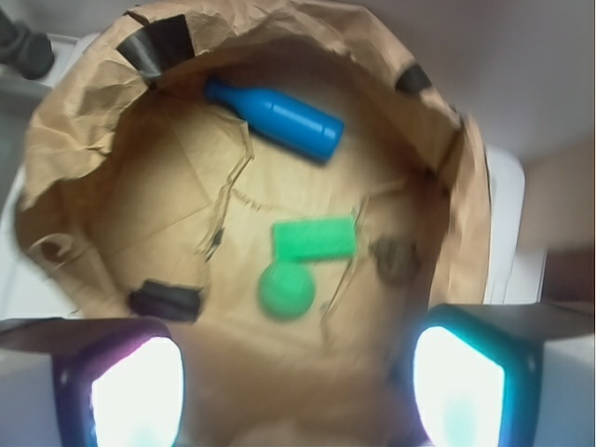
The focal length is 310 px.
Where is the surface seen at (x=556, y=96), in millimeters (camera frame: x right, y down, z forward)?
(190, -91, 192)

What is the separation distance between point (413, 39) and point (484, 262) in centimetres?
15.1

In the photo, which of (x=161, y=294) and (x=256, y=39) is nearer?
(x=256, y=39)

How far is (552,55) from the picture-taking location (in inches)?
6.59

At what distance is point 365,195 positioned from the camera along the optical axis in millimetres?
253

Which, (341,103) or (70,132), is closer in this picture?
(70,132)

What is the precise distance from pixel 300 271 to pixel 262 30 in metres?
0.153

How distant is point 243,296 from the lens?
23.5 centimetres

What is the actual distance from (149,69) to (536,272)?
1.096ft

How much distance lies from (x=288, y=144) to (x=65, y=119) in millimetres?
148

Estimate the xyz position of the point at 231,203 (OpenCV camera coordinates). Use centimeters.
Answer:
(-4.1, -1.9, 24.4)

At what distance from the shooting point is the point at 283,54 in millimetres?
211

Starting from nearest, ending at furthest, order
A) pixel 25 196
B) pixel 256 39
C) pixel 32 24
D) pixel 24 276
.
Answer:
pixel 25 196, pixel 256 39, pixel 24 276, pixel 32 24

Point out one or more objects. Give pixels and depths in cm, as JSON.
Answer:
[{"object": "green ball", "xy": [286, 293], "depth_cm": 20.2}, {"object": "rock", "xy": [398, 262], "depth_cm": 22.1}, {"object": "green block", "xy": [314, 238], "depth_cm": 23.2}]

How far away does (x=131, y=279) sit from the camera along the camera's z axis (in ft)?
0.750

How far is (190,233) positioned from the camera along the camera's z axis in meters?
0.237

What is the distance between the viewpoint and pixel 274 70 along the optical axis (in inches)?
8.88

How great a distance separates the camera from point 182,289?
23.1 cm
